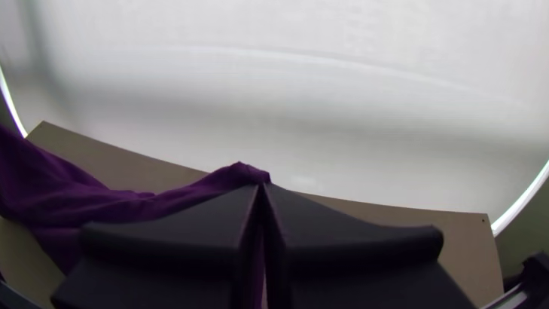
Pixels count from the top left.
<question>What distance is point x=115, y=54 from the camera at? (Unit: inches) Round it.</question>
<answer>Maybe 17 in.</answer>
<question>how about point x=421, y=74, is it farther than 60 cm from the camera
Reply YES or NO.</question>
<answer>NO.</answer>
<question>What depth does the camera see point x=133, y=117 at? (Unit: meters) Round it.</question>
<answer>Approximately 0.55 m.</answer>
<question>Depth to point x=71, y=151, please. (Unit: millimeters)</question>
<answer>About 490 mm from the camera.</answer>
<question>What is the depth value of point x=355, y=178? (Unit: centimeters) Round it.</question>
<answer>Looks like 53 cm.</answer>
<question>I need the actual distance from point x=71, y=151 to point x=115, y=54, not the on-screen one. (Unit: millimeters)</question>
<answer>269 mm or so.</answer>
